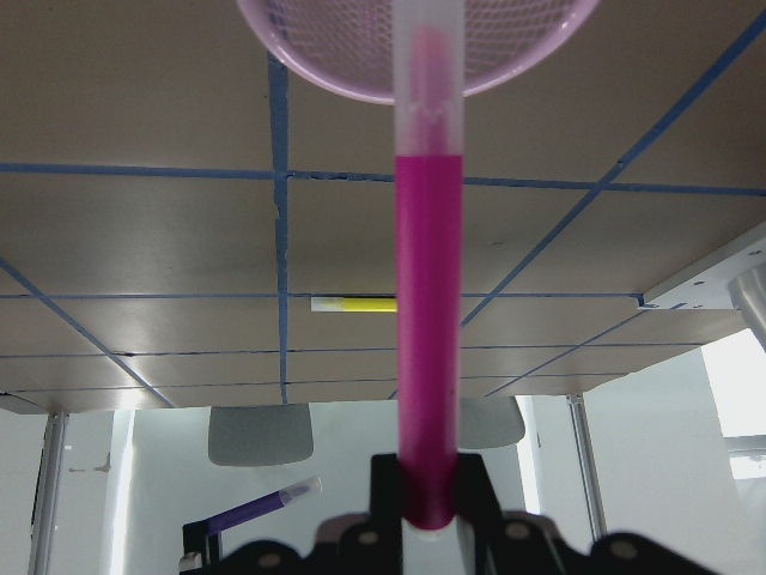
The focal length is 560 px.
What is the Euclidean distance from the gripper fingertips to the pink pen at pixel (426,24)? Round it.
5 in
